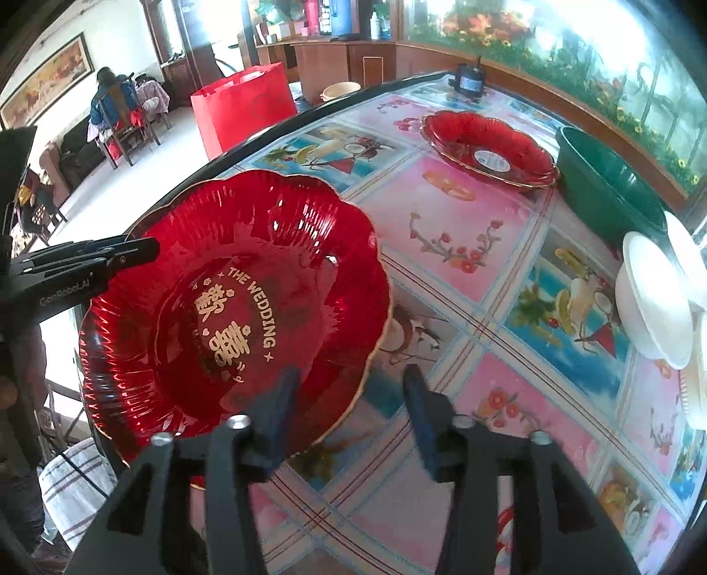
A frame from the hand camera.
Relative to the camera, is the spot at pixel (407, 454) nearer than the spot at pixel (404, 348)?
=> yes
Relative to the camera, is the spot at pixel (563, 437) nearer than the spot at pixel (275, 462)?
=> no
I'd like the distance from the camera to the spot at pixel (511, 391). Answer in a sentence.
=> The spot at pixel (511, 391) sits about 13.8 cm away.
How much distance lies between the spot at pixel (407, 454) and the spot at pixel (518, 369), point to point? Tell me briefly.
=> Somewhere around 8.6 cm.
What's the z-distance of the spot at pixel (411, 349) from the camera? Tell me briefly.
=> 15.5 cm from the camera.
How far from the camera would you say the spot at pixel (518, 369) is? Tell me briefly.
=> 14.4 cm from the camera.
